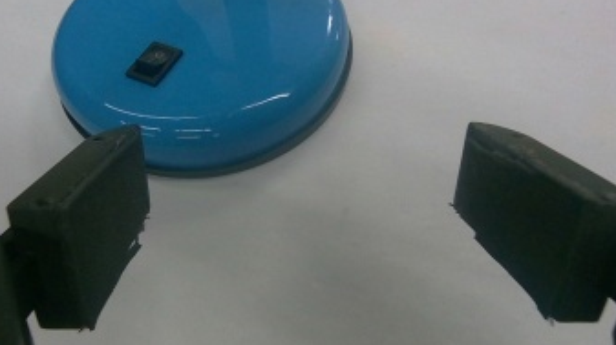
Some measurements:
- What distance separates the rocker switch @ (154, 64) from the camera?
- 16.1 centimetres
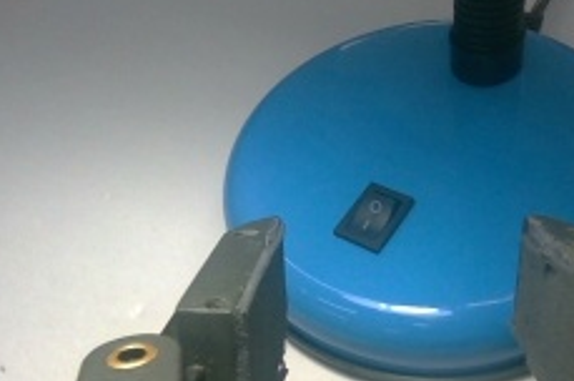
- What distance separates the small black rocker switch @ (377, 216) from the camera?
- 15.7 centimetres
